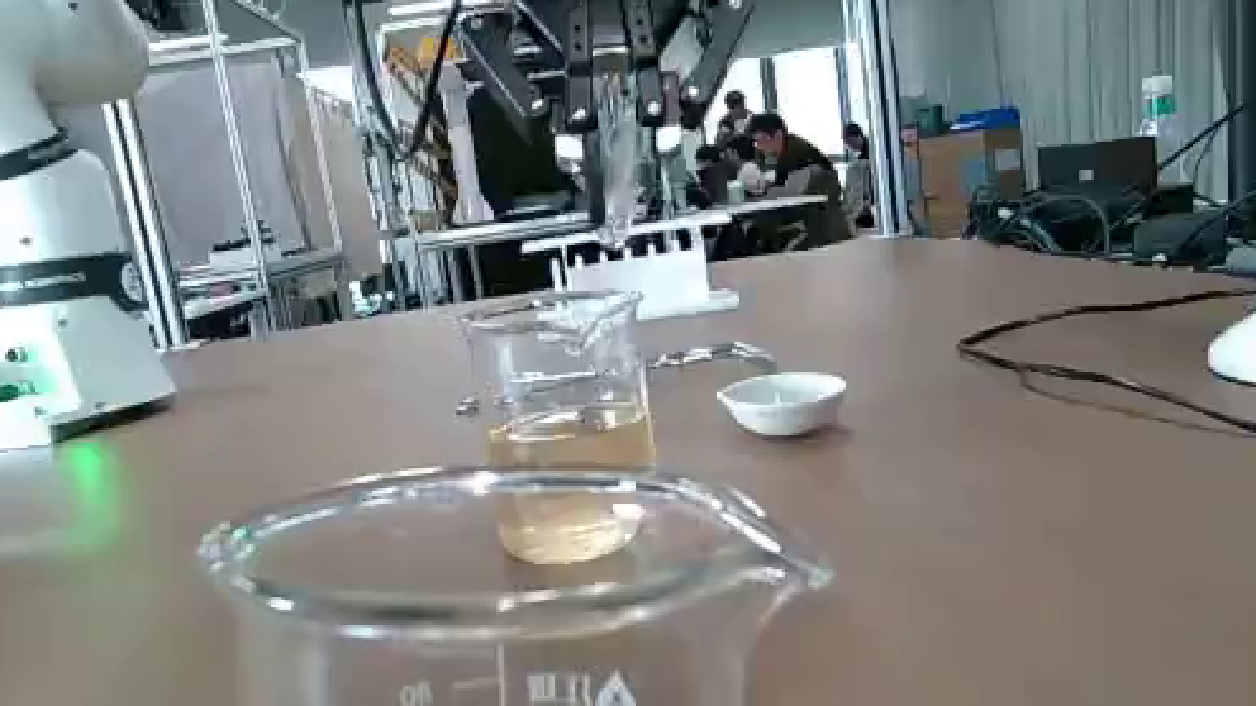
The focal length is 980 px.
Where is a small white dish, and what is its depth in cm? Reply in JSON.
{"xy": [778, 406], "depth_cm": 50.2}
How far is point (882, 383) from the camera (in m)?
0.616
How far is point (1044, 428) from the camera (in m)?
0.476
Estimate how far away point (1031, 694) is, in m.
0.254
